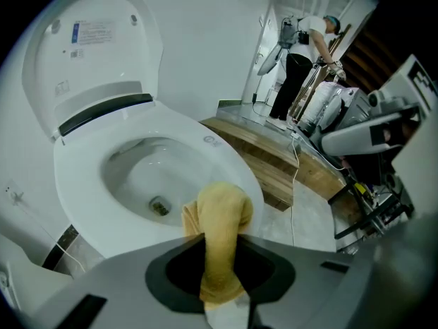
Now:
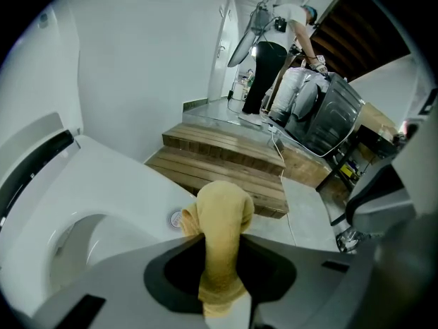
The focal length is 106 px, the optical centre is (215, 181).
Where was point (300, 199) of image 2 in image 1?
[309, 204]
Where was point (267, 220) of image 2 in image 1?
[271, 210]
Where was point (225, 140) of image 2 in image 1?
[249, 136]
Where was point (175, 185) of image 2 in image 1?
[210, 129]
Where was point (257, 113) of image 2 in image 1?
[284, 119]
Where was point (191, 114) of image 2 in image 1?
[224, 111]
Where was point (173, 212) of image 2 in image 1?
[207, 136]
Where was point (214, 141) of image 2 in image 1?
[240, 135]
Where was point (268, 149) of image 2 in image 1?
[286, 151]
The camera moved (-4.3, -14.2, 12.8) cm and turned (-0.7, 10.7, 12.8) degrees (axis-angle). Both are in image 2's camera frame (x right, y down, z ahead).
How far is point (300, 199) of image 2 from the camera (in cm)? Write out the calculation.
Same point in image 1: (309, 204)
Lens distortion: too large to triangulate
Depth by eye ~ 80.7 cm
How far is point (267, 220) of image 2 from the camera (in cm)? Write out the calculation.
Same point in image 1: (271, 210)
Lens distortion: too large to triangulate
Depth by eye ~ 62.3 cm
